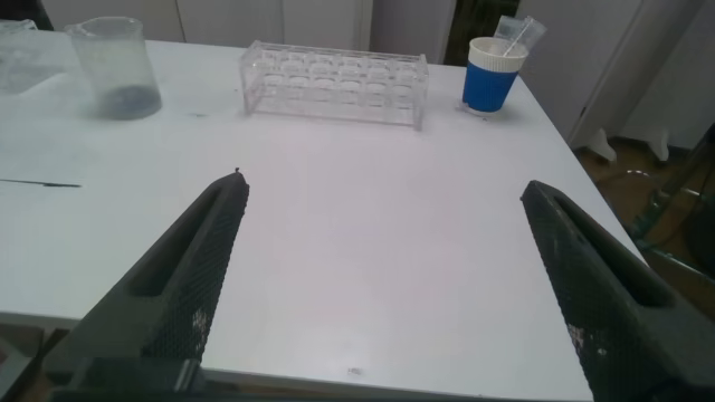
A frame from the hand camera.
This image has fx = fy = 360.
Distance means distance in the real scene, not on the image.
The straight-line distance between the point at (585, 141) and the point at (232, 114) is 1711 millimetres.
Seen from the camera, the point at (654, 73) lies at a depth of 1564 millimetres.
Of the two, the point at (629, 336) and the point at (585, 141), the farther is the point at (585, 141).
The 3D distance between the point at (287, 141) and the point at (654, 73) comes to 1851 millimetres.
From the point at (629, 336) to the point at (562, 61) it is 1650 millimetres.
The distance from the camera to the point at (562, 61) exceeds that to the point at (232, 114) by 927 millimetres.
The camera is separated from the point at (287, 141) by 447 millimetres.
